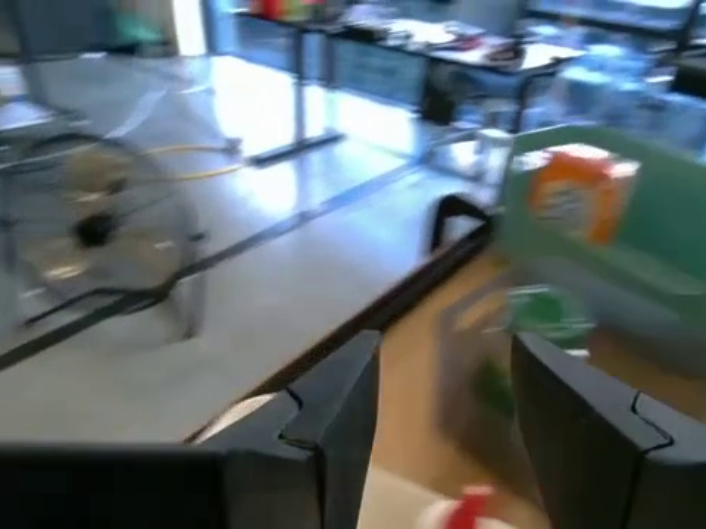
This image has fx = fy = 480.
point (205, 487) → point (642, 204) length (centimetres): 57
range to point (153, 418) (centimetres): 132
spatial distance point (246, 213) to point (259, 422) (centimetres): 233
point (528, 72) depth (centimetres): 180
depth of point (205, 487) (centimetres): 4
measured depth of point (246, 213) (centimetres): 233
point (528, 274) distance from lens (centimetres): 37
